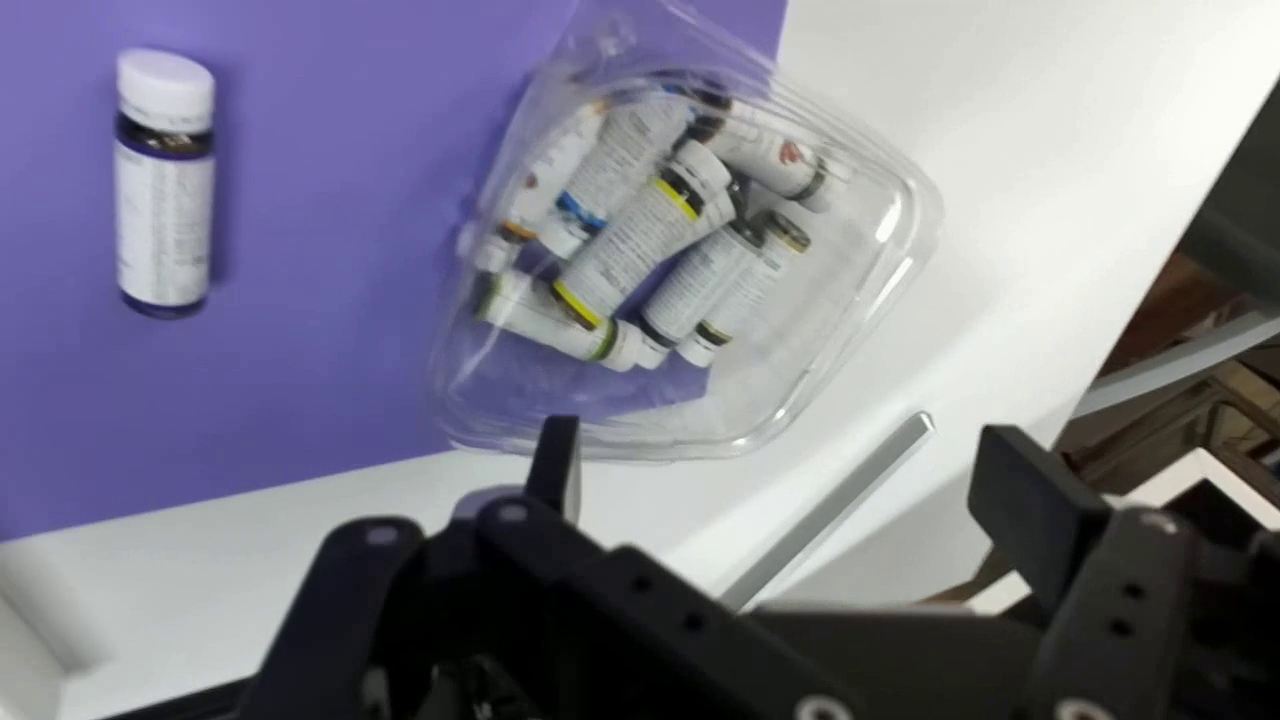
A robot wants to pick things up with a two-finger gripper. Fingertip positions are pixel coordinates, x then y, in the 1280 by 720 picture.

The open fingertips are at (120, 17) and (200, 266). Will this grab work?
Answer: No

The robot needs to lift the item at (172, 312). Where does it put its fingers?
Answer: [[73, 173], [252, 197]]

